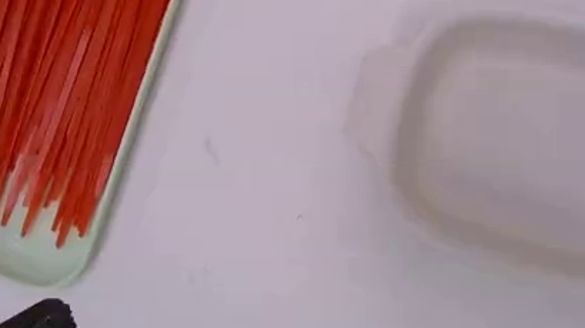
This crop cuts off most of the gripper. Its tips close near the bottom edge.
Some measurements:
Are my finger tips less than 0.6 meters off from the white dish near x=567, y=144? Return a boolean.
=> true
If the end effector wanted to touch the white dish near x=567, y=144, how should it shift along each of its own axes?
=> right by 0.135 meters, down by 0.087 meters and forward by 0.228 meters
